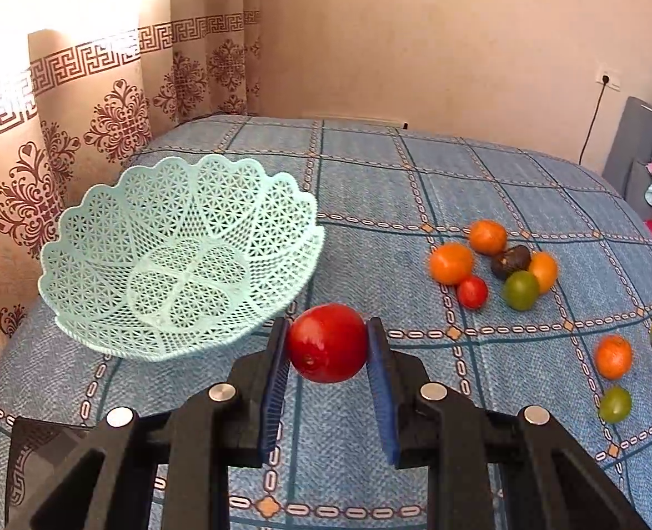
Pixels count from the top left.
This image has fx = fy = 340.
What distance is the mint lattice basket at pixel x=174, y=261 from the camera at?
about 10.8 inches
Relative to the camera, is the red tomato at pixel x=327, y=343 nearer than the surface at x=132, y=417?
no
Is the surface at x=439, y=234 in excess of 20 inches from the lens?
no
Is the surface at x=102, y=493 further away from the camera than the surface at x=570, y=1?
no
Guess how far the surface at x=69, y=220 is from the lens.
about 8.9 inches
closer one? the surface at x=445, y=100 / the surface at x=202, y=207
the surface at x=202, y=207
